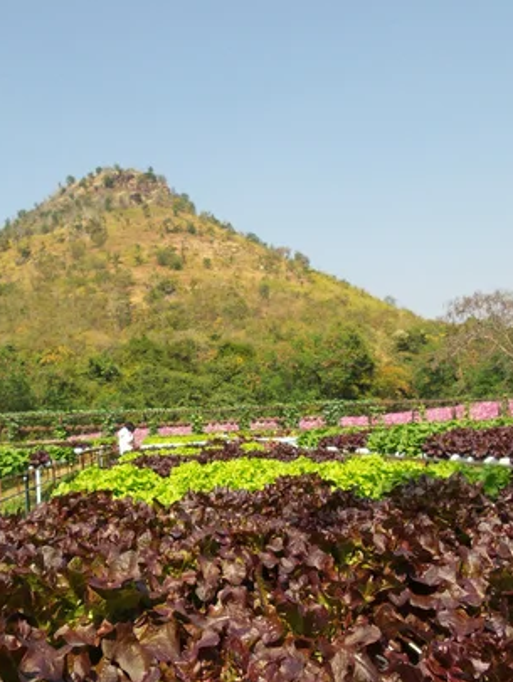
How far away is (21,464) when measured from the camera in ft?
41.7

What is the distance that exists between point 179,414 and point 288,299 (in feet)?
132

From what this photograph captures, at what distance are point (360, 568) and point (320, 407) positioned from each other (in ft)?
101

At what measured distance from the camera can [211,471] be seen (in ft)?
27.7

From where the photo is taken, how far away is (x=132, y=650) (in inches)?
72.4

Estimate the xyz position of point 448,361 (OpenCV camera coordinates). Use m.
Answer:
(11.86, 1.34, 45.53)

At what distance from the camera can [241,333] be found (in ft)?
203

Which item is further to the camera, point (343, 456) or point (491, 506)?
point (343, 456)

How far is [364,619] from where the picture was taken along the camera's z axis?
2505 millimetres

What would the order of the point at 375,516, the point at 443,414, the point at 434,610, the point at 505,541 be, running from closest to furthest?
the point at 434,610
the point at 505,541
the point at 375,516
the point at 443,414

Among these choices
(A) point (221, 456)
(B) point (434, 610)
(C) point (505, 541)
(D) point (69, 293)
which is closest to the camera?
(B) point (434, 610)

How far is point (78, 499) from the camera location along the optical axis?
5011 millimetres

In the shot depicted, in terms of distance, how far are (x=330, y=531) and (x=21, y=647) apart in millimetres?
2018

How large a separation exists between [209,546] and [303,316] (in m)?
64.4

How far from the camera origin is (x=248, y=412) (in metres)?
31.9

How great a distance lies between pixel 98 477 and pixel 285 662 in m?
6.36

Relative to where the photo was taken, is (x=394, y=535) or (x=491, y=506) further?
(x=491, y=506)

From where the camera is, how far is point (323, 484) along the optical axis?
19.7ft

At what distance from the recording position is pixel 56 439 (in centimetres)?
2969

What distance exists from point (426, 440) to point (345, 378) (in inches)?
1045

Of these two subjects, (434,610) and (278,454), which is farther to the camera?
(278,454)

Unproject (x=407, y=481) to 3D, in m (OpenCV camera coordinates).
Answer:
(1.23, 1.15, 5.91)

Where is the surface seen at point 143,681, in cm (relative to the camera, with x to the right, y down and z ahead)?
(-28, 83, 172)
